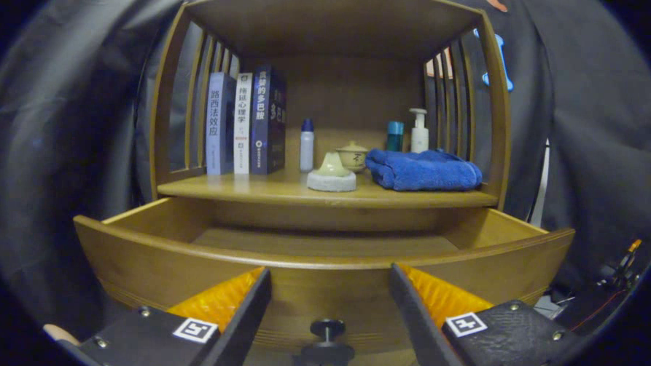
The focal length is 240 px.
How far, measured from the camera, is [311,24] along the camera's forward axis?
0.403 m

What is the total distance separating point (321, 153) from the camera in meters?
0.648

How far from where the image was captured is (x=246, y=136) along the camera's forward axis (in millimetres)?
482

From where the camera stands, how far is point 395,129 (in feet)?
1.796

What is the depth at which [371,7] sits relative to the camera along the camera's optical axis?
31.9cm

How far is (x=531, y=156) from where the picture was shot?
2.256ft

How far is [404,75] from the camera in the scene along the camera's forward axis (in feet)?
1.974

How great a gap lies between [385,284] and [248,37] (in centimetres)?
61.2

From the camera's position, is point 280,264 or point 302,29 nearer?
point 280,264

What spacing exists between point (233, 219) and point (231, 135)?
20.7cm

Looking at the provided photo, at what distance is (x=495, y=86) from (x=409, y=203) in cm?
27.0

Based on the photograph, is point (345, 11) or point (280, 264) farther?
point (345, 11)

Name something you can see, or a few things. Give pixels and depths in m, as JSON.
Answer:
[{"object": "drawer", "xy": [164, 256], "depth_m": 0.146}]

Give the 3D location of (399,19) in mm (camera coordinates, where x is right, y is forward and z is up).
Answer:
(148, 351, 378)

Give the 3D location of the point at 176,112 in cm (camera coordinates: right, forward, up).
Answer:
(-47.1, 61.7, 25.3)

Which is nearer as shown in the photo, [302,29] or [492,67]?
[492,67]

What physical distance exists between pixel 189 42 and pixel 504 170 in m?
0.940

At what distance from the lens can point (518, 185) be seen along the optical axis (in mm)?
714
